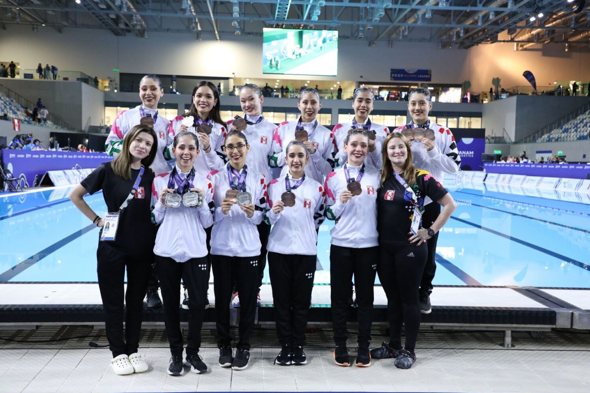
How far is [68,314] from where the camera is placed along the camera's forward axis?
3.32 metres

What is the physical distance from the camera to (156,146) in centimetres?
308

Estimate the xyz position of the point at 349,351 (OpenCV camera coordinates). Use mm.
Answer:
(408, 1157, 3494)

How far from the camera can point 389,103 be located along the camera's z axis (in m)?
34.7

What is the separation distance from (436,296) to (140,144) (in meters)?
2.63

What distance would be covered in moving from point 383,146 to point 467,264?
3765 mm

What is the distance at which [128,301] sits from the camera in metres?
3.04

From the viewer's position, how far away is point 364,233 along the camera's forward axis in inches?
125

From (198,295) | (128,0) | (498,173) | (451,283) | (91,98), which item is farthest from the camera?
(91,98)

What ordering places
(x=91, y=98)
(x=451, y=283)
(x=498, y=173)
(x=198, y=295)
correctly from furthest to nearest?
(x=91, y=98), (x=498, y=173), (x=451, y=283), (x=198, y=295)

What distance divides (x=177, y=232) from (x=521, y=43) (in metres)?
38.6

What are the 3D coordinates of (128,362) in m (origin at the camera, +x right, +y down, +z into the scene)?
(-1.07, 1.06, 2.99)

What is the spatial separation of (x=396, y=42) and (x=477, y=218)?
2771 cm

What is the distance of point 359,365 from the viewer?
10.3 feet

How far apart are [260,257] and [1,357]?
6.26 feet

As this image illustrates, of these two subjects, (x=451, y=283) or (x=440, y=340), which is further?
(x=451, y=283)

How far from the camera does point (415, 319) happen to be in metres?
3.18

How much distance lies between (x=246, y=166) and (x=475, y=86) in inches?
1460

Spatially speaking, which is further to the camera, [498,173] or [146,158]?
[498,173]

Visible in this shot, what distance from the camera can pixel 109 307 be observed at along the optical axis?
9.79 ft

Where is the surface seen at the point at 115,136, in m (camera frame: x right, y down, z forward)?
(-1.41, -0.47, 3.67)

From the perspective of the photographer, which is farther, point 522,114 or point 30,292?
point 522,114

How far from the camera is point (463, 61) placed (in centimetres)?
3574
